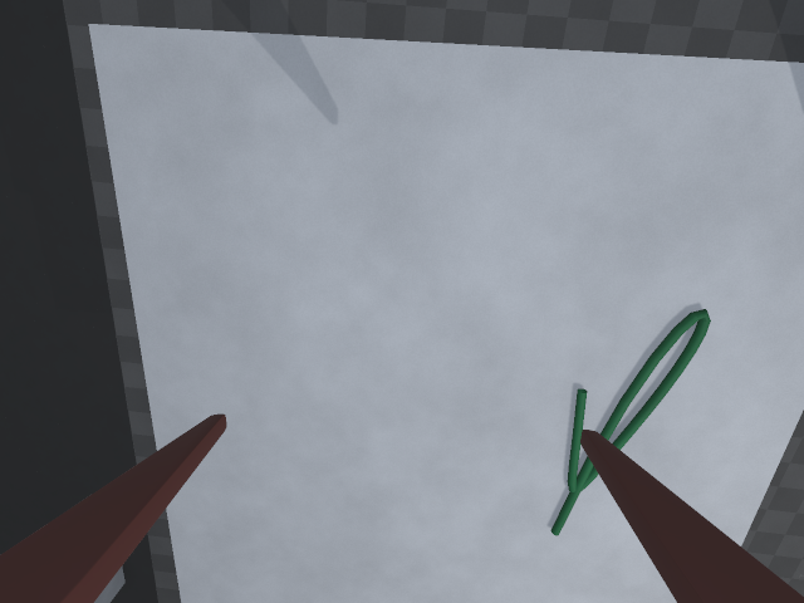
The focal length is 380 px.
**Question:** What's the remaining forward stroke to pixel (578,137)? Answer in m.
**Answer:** Approx. 0.099 metres.

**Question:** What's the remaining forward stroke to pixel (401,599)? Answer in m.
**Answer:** Approx. 0.105 metres.

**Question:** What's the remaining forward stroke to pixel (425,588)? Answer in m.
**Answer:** Approx. 0.104 metres.

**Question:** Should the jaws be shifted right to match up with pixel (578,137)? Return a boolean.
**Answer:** True

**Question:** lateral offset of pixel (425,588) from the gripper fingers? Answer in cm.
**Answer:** Right 1.2 centimetres.

